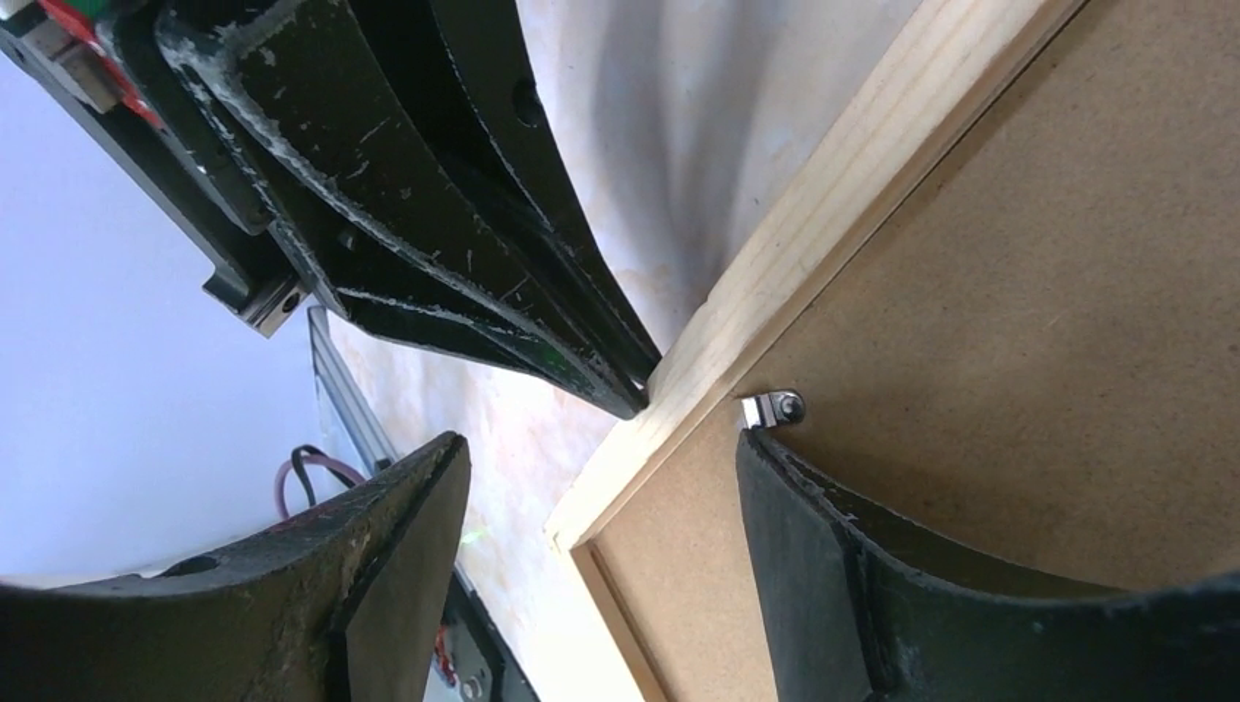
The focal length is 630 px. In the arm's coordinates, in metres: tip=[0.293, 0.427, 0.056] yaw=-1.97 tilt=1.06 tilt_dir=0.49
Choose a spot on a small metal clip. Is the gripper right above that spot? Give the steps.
Small metal clip: at (772, 408)
Where the gripper would land: (671, 422)
Gap right in the picture ≈ 0.026 m
Gap up in the picture ≈ 0.010 m
Picture right, in the arm's axes = (cos(yaw), sin(yaw)) = (cos(-1.97), sin(-1.97)) = (-0.389, -0.921)
Picture up, in the arm's axes = (-sin(yaw), cos(yaw)) = (0.921, -0.389)
Move = gap right · picture right + gap up · picture up = 0.026 · (-0.389, -0.921) + 0.010 · (0.921, -0.389) = (-0.001, -0.028) m
Target = tip + move = (0.293, 0.427) + (-0.001, -0.028) = (0.292, 0.399) m
Length of the move = √((-0.001)² + (-0.028)²) = 0.028 m
Lined up (within 0.02 m)? 0.028 ≥ 0.02, so no
